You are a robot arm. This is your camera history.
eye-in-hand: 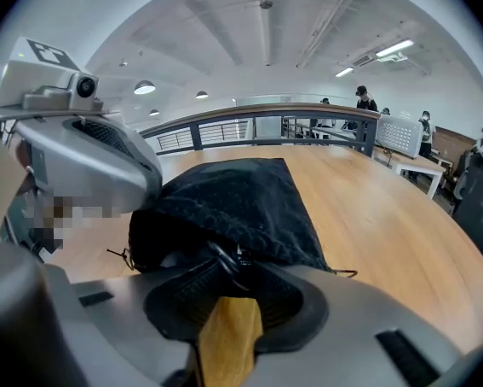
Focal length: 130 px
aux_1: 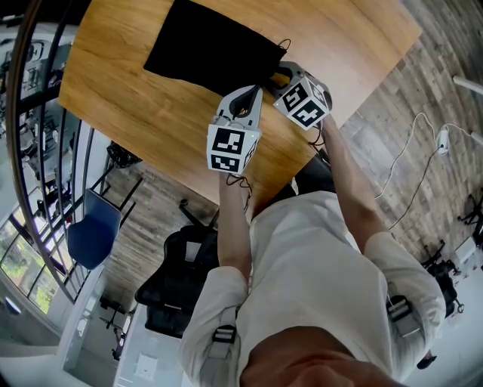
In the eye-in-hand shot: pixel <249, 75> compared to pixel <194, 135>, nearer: pixel <194, 135>
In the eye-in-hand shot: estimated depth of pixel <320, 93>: 414 cm
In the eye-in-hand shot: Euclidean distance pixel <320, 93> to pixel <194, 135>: 627 cm
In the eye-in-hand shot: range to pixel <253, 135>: 526 cm
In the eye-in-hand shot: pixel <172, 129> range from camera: 86 cm
